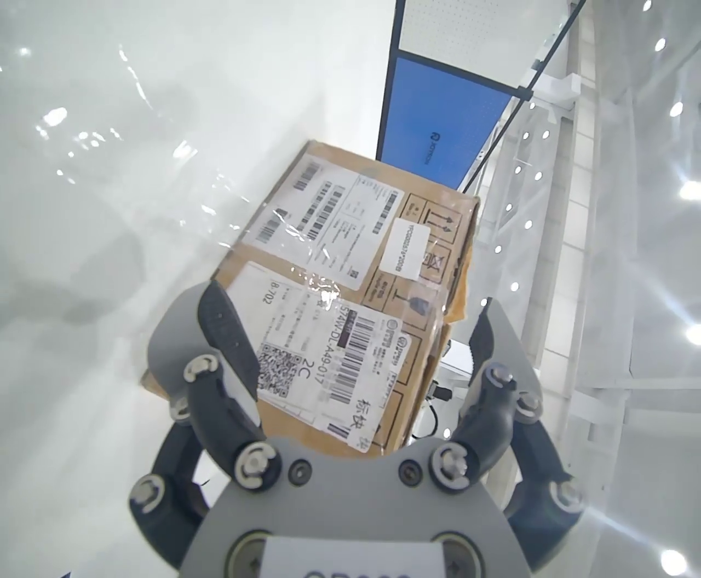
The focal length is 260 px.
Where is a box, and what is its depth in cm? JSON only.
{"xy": [424, 357], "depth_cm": 17.4}
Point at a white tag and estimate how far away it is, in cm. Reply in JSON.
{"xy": [351, 561], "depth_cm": 4.5}
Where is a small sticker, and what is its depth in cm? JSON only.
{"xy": [403, 247], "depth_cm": 20.4}
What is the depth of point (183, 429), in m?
0.078
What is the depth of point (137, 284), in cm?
12.8
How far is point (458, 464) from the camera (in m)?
0.059
